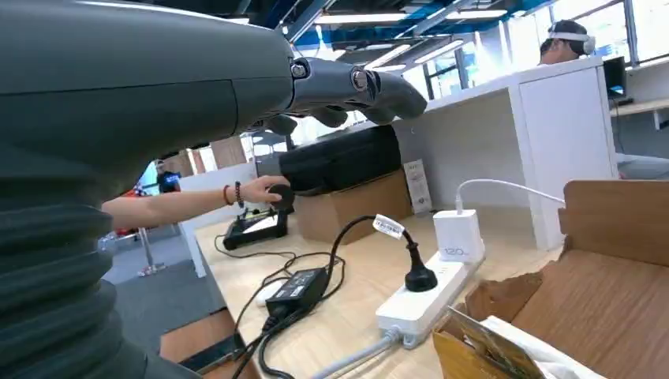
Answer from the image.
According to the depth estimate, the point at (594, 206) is 261 mm from the camera.
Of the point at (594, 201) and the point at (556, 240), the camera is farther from the point at (556, 240).
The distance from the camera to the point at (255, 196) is 844 mm.
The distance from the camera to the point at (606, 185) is 251 mm.
